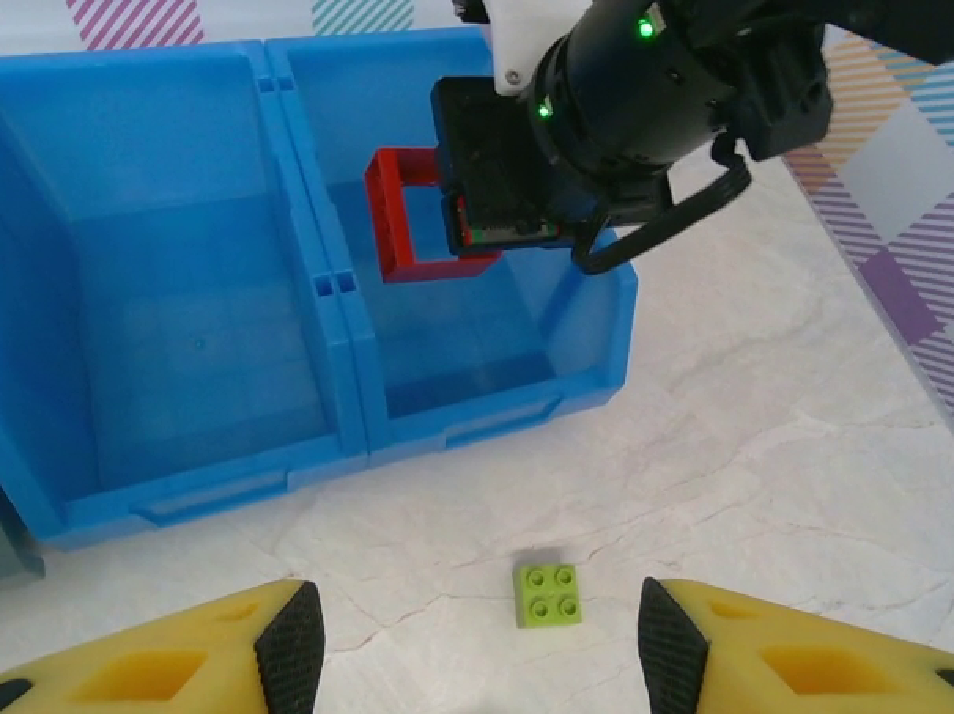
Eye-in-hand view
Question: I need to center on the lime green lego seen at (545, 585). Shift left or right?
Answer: right

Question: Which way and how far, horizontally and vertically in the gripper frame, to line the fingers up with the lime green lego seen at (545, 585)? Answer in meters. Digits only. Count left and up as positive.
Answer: (-0.038, -0.178)

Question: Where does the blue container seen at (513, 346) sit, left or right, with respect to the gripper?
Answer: right

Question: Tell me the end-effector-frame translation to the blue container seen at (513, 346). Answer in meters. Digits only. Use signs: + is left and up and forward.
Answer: (-0.026, -0.091, 0.317)

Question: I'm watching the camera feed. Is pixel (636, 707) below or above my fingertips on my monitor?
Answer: Below.

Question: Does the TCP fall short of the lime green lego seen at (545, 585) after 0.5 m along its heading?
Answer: No.

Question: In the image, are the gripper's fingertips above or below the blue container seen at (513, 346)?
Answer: Below.

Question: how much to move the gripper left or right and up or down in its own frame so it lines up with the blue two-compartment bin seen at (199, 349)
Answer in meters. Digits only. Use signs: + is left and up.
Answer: (0.170, -0.077)

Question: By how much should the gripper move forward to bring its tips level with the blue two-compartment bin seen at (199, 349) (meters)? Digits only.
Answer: 0.281

